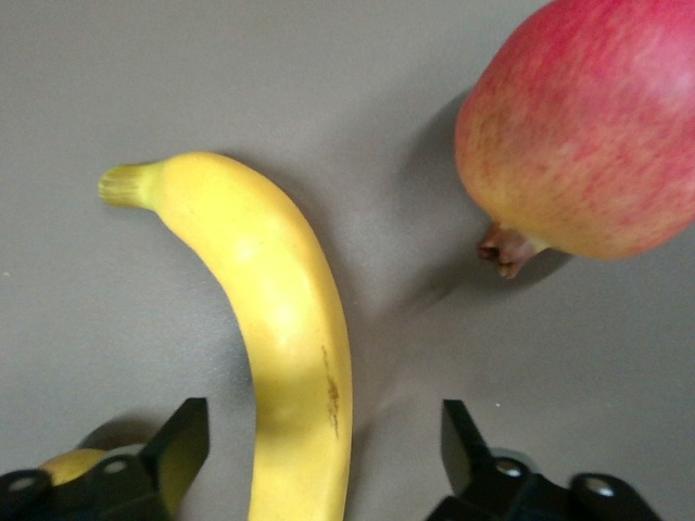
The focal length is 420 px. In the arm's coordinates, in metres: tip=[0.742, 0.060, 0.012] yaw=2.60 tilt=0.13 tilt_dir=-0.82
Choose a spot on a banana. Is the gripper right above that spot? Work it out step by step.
Banana: pixel (242, 225)
Where the gripper would land: (324, 424)
Offset right in the picture ≈ -0.023 m
Offset up in the picture ≈ 0.077 m
Picture right, in the arm's axes = (cos(yaw), sin(yaw)) = (cos(2.60), sin(2.60)) = (-0.857, 0.516)
Picture up, in the arm's axes = (-sin(yaw), cos(yaw)) = (-0.516, -0.857)
Move = offset right * picture right + offset up * picture up = -0.023 * (-0.857, 0.516) + 0.077 * (-0.516, -0.857) = (-0.020, -0.078) m
Target = tip + move = (0.742, 0.060) + (-0.020, -0.078) = (0.722, -0.018) m
Length of the move = sqrt((-0.020)^2 + (-0.078)^2) = 0.081 m
Lined up (within 0.02 m)? 0.081 >= 0.02, so no
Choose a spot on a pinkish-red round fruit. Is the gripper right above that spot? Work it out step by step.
Pinkish-red round fruit: pixel (576, 125)
Where the gripper would land: (324, 424)
Offset right in the picture ≈ 0.071 m
Offset up in the picture ≈ 0.097 m
Picture right, in the arm's axes = (cos(yaw), sin(yaw)) = (cos(2.60), sin(2.60)) = (-0.857, 0.516)
Picture up, in the arm's axes = (-sin(yaw), cos(yaw)) = (-0.516, -0.857)
Move = offset right * picture right + offset up * picture up = 0.071 * (-0.857, 0.516) + 0.097 * (-0.516, -0.857) = (-0.111, -0.046) m
Target = tip + move = (0.742, 0.060) + (-0.111, -0.046) = (0.631, 0.014) m
Length of the move = sqrt((-0.111)^2 + (-0.046)^2) = 0.120 m
Lined up (within 0.02 m)? 0.120 >= 0.02, so no
